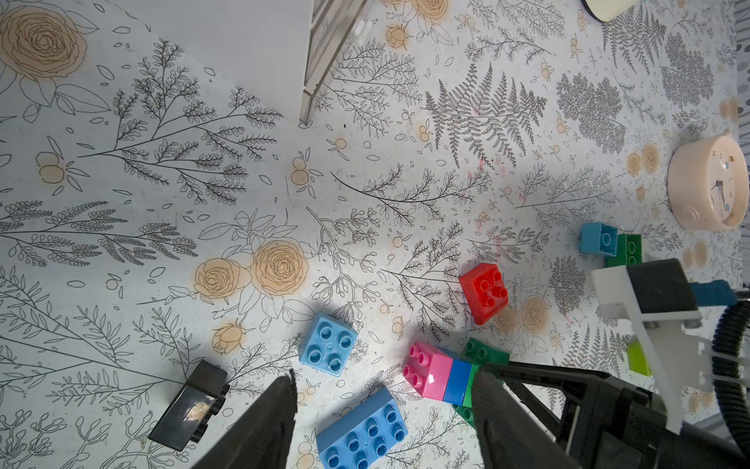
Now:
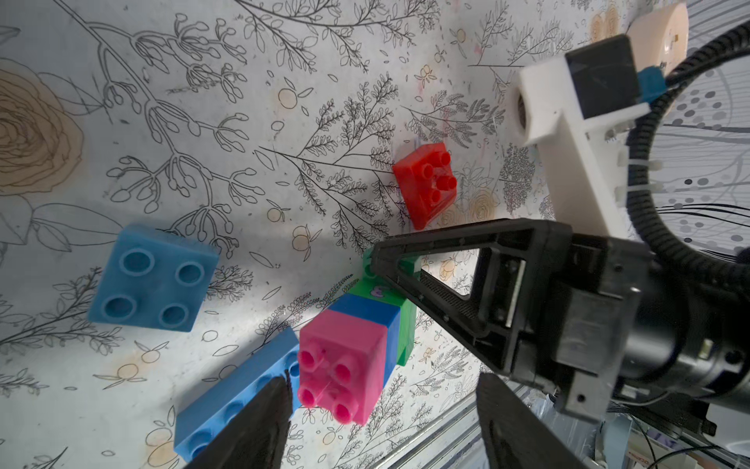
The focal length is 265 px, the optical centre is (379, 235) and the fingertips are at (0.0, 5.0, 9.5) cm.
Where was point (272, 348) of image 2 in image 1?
[374, 400]
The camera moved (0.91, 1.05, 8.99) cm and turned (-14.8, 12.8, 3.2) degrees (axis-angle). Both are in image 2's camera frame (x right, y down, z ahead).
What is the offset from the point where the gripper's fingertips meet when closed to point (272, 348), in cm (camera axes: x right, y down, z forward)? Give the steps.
In image 1: (374, 400)
Lens distortion: small
Without the rotation = (374, 400) rotated by (14.8, -12.8, -3.2) degrees = (324, 321)
Disparity in x = 324 - 272 = 52 px
Pixels from centre = 324 - 379 = -55 px
Depth = (focal length × move right - pixels from centre × move ahead) / disparity = (265 × 0.91 - (-55) × 8.99) / 52 = (241.15 - (-494.45)) / 52 = 735.6 / 52 = 14.1 cm
Right of the camera ≈ -5.7 cm
Down from the camera ≈ 5.6 cm
From the fingertips = (right, down, depth) - fingertips = (-5.7, 5.6, 14.1) - (0.0, 5.0, 9.5) = (-5.7, 0.6, 4.6) cm
Between the fingers? no
